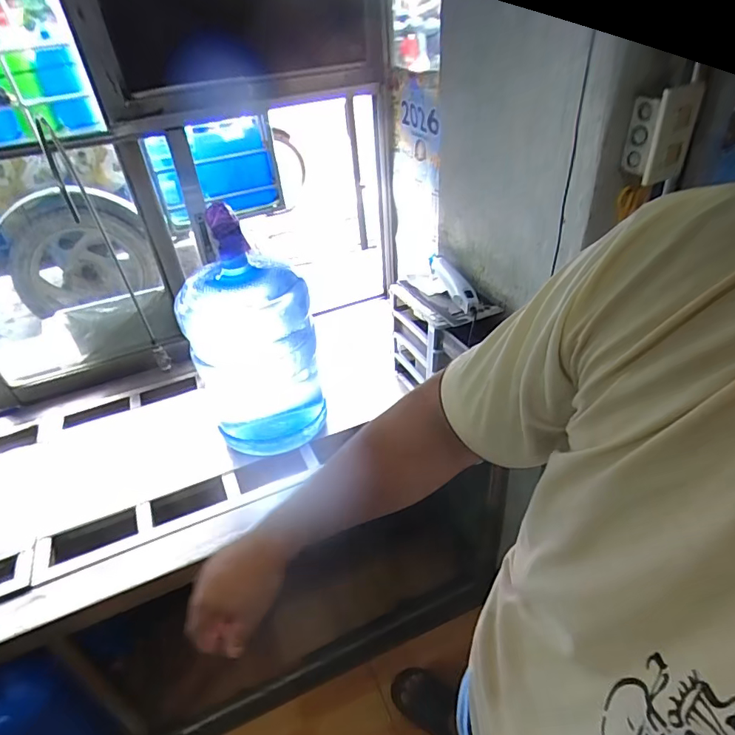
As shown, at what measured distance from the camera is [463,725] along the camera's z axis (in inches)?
32.90

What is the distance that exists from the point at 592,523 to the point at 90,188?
8.565ft

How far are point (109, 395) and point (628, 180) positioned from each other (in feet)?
4.461

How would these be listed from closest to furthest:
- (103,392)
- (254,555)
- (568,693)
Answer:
1. (568,693)
2. (254,555)
3. (103,392)

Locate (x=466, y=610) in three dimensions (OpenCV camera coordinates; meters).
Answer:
(0.307, 0.749, 1.501)

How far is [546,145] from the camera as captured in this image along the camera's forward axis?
36.16 inches

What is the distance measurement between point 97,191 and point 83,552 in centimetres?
197.2

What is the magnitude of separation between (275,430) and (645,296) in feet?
3.108

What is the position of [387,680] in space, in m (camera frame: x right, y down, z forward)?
(0.054, 0.860, 1.337)

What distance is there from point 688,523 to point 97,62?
4.514 ft

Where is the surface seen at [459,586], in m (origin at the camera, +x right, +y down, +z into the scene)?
(0.293, 0.695, 1.549)

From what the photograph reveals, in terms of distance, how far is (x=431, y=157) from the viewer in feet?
4.040

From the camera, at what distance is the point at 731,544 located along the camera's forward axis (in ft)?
0.687

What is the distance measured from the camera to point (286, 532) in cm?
47.7

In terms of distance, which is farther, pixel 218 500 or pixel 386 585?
pixel 386 585

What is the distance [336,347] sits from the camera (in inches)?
71.17

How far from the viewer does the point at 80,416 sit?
1.294 meters

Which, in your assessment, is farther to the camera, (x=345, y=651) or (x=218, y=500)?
(x=345, y=651)

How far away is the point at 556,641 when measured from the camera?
32.0 centimetres

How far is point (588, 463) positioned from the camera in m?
0.277

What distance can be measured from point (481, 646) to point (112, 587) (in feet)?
2.441

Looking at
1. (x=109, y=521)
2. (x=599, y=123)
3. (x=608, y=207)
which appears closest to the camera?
(x=599, y=123)
